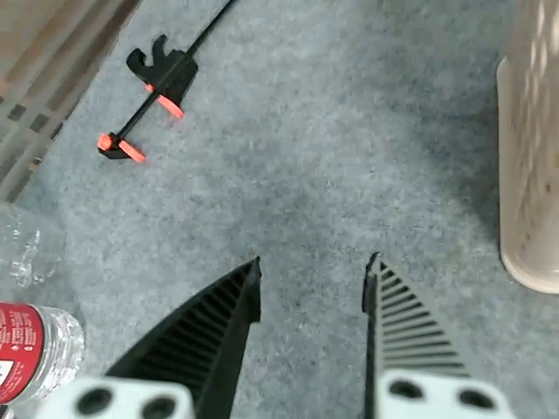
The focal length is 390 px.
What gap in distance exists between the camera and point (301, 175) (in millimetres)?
253

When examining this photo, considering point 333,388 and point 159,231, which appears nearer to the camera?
point 333,388

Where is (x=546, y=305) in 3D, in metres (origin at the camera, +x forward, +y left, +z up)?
(0.177, -0.120, -0.043)

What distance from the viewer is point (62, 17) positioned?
40.2 centimetres

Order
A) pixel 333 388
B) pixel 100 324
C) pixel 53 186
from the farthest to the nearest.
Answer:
1. pixel 53 186
2. pixel 100 324
3. pixel 333 388

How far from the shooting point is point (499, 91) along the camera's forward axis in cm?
22.4

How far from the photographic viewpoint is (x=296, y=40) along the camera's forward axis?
0.299m

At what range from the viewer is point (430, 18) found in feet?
0.855

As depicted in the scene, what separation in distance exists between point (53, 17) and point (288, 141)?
305mm

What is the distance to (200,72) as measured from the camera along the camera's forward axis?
328 millimetres

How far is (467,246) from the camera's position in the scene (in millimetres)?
200

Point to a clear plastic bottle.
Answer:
(37, 339)

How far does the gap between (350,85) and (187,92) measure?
0.139 metres

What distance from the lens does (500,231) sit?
197mm

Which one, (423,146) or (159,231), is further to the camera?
(159,231)

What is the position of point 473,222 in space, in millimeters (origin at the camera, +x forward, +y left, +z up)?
(203, -100, -7)

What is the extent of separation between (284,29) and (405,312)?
26.9 centimetres

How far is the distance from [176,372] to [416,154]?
18.9 cm
